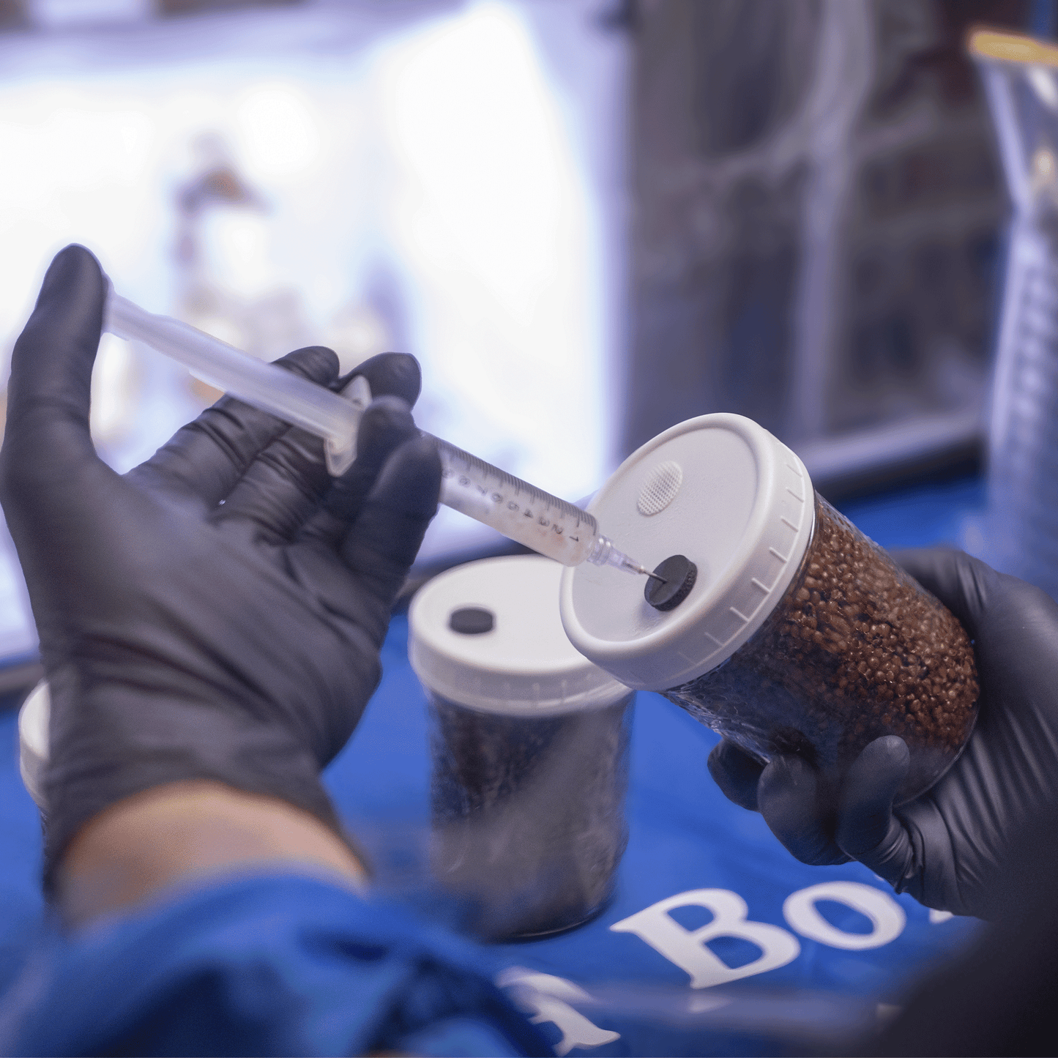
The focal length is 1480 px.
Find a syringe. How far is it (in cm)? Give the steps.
Position in the image: (341, 438)
Edge pixels: (108, 307), (662, 578)
Size in pixels = sqrt((662 - 108)^2 + (578 - 307)^2) = 617 px
Real size ≈ 19.3 cm
Depth = focal length * real size / size in pixels = 1480 * 19.3 / 617 = 46.3 cm
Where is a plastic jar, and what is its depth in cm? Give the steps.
Position in the image: (772, 608)
Edge pixels: (603, 487), (962, 748)
Size in pixels = sqrt((962 - 603)^2 + (748 - 487)^2) = 444 px
Real size ≈ 13.3 cm
Depth = focal length * real size / size in pixels = 1480 * 13.3 / 444 = 44.3 cm
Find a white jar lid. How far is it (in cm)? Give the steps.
Position in the image: (703, 523)
Edge pixels: (610, 672), (768, 433)
Size in pixels = sqrt((768 - 610)^2 + (672 - 433)^2) = 287 px
Real size ≈ 8.6 cm
Depth = focal length * real size / size in pixels = 1480 * 8.6 / 287 = 44.3 cm
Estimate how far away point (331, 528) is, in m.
0.476
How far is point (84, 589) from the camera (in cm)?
41.3
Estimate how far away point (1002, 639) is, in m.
0.501
